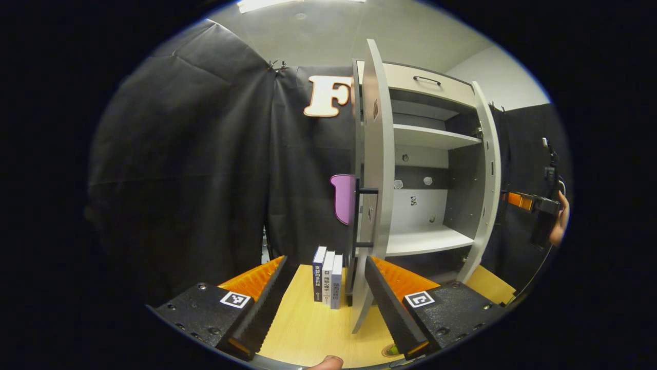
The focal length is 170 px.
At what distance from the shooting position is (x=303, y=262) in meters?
0.868

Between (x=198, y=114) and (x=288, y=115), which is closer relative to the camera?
(x=198, y=114)

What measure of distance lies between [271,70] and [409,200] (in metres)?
1.060

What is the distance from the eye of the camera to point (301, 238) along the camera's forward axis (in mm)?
843

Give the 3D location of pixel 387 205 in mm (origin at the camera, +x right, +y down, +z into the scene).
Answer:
(76, 26, 197)

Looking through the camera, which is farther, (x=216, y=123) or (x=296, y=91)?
(x=296, y=91)

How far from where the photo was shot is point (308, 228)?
2.739 feet

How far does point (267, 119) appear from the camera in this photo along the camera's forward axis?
684 mm

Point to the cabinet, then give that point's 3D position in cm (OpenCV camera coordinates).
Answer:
(431, 154), at (49.9, -17.9, 66.2)

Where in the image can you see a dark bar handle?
[356,218]

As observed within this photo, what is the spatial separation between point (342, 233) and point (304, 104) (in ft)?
2.599

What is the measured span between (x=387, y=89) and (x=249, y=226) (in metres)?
0.670

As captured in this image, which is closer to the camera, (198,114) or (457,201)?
(198,114)

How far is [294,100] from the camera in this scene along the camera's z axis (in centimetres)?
74.0

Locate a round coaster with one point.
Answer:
[390,351]

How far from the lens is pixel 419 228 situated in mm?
658

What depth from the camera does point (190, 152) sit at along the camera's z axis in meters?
0.309

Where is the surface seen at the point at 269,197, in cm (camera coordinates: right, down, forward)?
(-28.0, 5.4, 75.0)

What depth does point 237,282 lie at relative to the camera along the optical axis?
0.083 metres

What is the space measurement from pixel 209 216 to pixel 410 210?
791 mm
